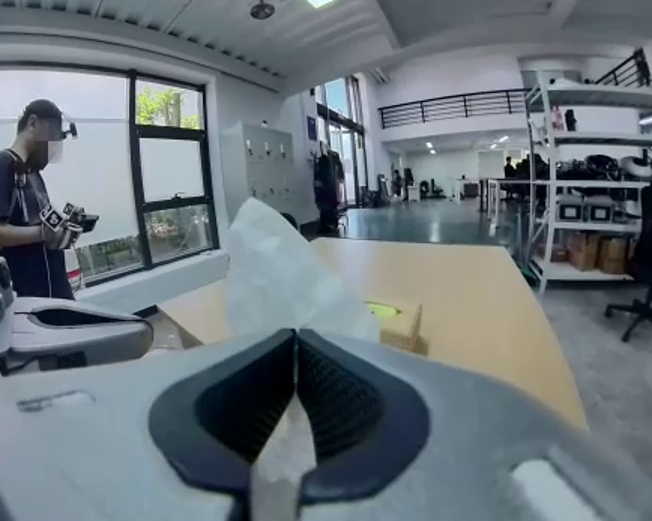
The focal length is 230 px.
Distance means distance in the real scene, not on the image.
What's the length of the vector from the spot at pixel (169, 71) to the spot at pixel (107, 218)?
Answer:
around 163 centimeters
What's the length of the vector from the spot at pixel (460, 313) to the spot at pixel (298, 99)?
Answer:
around 390 centimeters
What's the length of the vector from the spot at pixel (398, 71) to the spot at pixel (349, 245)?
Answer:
around 465 centimeters
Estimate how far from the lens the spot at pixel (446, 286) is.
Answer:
around 67 centimeters
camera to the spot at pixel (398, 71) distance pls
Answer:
around 359 centimeters
